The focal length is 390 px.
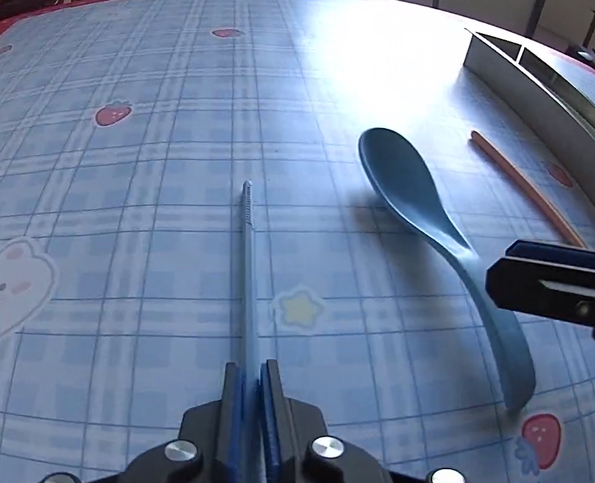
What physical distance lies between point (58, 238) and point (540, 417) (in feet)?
0.755

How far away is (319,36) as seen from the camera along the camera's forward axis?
339 millimetres

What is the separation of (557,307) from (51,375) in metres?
0.182

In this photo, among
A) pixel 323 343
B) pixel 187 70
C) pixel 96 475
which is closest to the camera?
pixel 96 475

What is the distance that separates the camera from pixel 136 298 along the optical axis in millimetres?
141

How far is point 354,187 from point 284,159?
4.0cm

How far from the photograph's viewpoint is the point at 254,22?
1.145 feet

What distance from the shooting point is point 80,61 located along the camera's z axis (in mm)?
277

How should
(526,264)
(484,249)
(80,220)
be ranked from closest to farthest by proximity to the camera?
(526,264) → (80,220) → (484,249)

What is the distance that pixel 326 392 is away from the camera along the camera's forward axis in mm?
128

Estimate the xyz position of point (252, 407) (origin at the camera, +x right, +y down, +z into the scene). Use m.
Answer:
(-0.014, 0.053, 0.114)

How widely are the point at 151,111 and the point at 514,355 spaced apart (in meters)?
0.236

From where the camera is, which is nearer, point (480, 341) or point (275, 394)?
point (275, 394)

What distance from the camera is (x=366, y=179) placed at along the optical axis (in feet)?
0.664

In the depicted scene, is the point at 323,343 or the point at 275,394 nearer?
the point at 275,394

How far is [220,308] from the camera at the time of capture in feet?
0.472

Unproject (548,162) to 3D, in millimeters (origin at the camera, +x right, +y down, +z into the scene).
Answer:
(200, -66, 256)

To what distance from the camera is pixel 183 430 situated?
83 millimetres

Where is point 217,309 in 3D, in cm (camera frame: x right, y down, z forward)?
(-3.0, 2.6, 14.3)

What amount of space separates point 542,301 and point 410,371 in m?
0.056

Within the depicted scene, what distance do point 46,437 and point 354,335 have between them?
0.121 meters

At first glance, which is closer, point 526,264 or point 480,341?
point 526,264

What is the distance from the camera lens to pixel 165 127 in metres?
0.213
